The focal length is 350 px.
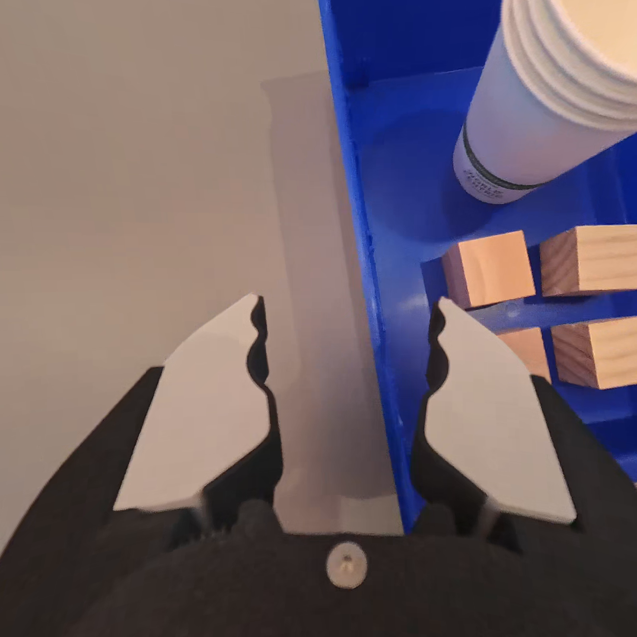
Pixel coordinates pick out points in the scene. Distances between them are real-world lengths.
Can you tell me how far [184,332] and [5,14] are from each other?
0.257 meters

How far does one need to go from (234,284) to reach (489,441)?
0.207m

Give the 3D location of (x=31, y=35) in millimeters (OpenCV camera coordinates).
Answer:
(-198, -198, 269)

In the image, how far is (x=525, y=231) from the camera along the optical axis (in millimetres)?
234

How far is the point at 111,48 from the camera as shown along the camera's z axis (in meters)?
0.264

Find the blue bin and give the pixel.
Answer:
[362, 197]

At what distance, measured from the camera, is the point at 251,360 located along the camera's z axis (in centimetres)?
9.4

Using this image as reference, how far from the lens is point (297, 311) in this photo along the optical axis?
244 millimetres

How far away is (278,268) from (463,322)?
16.2 cm

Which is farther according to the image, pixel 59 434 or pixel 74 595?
pixel 59 434

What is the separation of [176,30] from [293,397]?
0.273m

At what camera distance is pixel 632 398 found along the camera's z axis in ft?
0.725

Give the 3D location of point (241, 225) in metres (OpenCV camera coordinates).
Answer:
(-0.052, -0.065, 0.250)

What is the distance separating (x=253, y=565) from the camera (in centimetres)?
4.9

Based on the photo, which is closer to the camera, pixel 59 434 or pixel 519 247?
pixel 519 247

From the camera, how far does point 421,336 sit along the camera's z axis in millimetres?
236

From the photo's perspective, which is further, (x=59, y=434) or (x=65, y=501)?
(x=59, y=434)

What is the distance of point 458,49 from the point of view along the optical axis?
8.92 inches
